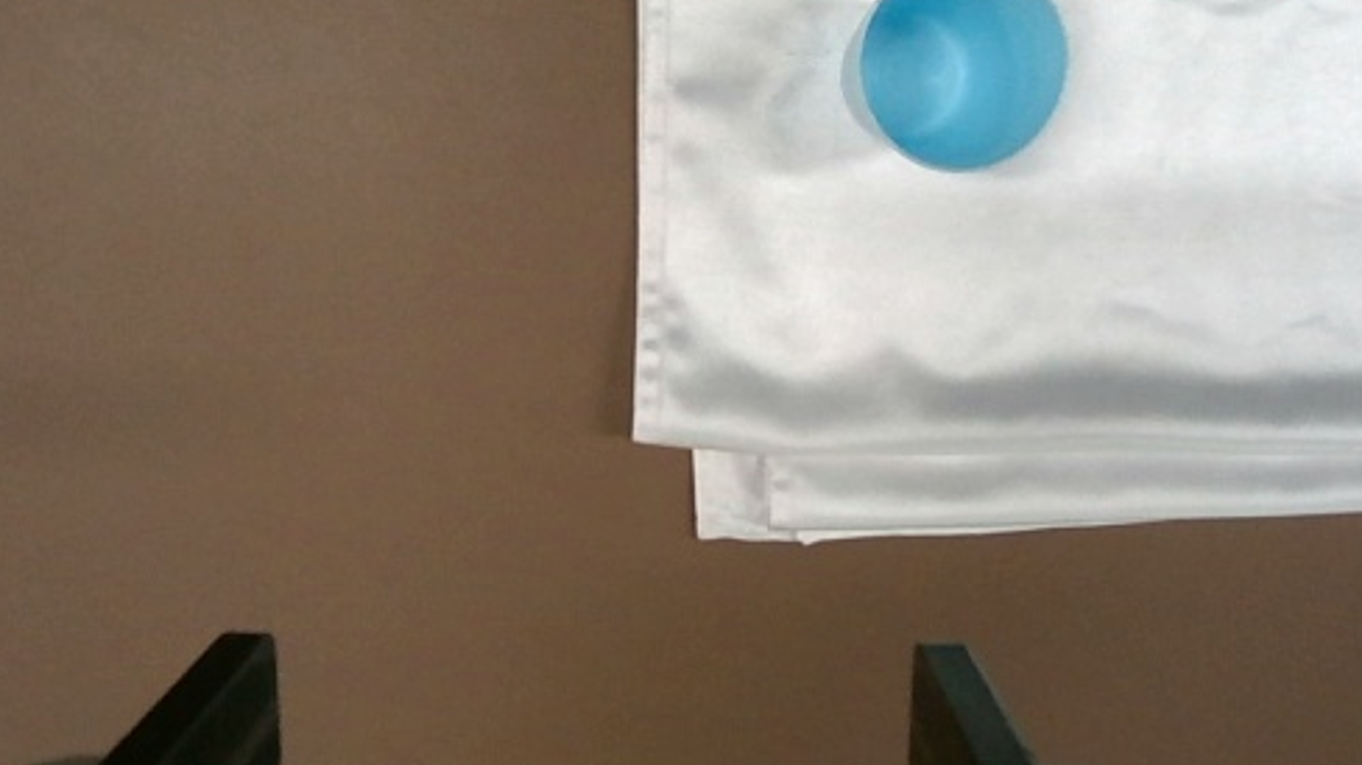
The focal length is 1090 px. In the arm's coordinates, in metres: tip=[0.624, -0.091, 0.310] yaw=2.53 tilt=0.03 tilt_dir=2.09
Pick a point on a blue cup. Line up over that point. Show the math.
Blue cup: pixel (964, 40)
Going straight down, the gripper lands at: (622, 353)
Offset right in the picture ≈ 0.149 m
Offset up in the picture ≈ 0.131 m
Picture right, in the arm's axes = (cos(yaw), sin(yaw)) = (cos(2.53), sin(2.53)) = (-0.819, 0.574)
Picture up, in the arm's axes = (-sin(yaw), cos(yaw)) = (-0.574, -0.819)
Move = offset right * picture right + offset up * picture up = 0.149 * (-0.819, 0.574) + 0.131 * (-0.574, -0.819) = (-0.197, -0.022) m
Target = tip + move = (0.624, -0.091) + (-0.197, -0.022) = (0.427, -0.113) m
Distance to move = sqrt((-0.197)^2 + (-0.022)^2) = 0.198 m
Already lined up (within 0.02 m)? 0.198 >= 0.02, so no
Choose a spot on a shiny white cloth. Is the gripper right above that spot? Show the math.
Shiny white cloth: pixel (1254, 286)
Going straight down, the gripper lands at: (622, 353)
Offset right in the picture ≈ 0.281 m
Offset up in the picture ≈ 0.022 m
Picture right, in the arm's axes = (cos(yaw), sin(yaw)) = (cos(2.53), sin(2.53)) = (-0.819, 0.574)
Picture up, in the arm's axes = (-sin(yaw), cos(yaw)) = (-0.574, -0.819)
Move = offset right * picture right + offset up * picture up = 0.281 * (-0.819, 0.574) + 0.022 * (-0.574, -0.819) = (-0.243, 0.143) m
Target = tip + move = (0.624, -0.091) + (-0.243, 0.143) = (0.381, 0.052) m
Distance to move = sqrt((-0.243)^2 + 0.143^2) = 0.282 m
Lined up (within 0.02 m)? 0.282 >= 0.02, so no
